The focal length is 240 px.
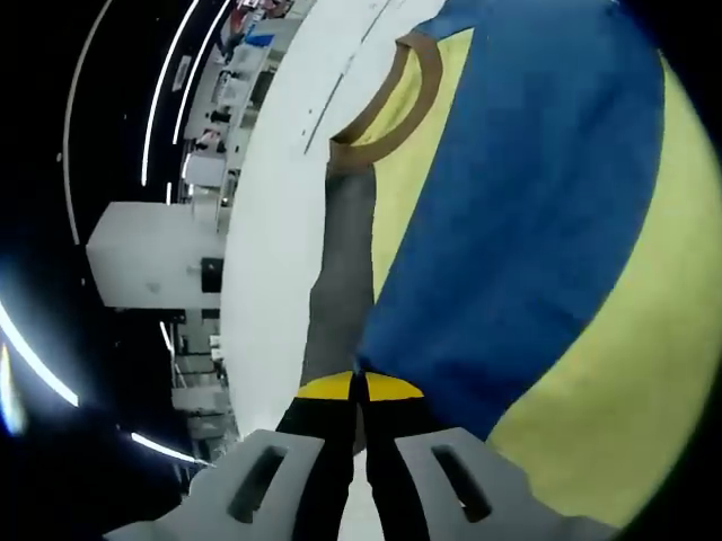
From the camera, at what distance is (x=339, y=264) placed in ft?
0.661

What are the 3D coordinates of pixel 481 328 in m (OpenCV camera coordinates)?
(0.056, 0.026, 0.095)

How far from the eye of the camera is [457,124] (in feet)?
0.309

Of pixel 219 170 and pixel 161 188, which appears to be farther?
pixel 161 188

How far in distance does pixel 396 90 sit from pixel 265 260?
34.4cm

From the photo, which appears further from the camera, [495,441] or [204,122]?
[204,122]

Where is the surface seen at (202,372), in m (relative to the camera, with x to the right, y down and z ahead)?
(-3.535, 2.339, 4.244)

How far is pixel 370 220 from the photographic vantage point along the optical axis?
0.559ft

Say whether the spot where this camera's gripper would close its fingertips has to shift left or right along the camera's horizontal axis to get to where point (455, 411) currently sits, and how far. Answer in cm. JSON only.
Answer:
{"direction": "right", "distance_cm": 4.0}

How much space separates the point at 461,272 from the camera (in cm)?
9.9

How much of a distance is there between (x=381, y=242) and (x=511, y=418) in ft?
0.436

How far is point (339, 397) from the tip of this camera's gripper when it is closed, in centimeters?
5.0

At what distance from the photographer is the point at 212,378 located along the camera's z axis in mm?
4288

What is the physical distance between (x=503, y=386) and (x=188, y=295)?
336.4 centimetres

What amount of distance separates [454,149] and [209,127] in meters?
6.686

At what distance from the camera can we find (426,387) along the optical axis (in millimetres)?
112

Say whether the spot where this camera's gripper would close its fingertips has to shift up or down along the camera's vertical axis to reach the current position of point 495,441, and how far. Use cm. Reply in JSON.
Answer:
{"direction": "down", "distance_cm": 3.1}

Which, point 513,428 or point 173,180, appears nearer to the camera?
point 513,428

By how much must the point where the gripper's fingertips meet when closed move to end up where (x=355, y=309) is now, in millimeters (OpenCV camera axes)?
(-13, -25, 54)

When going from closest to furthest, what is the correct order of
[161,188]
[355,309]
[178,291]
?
1. [355,309]
2. [178,291]
3. [161,188]

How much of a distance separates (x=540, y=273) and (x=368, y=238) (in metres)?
0.119

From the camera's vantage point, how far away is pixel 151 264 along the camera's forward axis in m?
2.040

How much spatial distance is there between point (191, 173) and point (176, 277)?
4.397 ft

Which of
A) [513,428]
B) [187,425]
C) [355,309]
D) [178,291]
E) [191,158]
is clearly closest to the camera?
[513,428]

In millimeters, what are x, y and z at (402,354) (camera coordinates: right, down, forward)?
(23, 44, 117)

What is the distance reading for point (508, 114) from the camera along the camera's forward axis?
76 millimetres

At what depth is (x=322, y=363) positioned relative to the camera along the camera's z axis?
0.226m
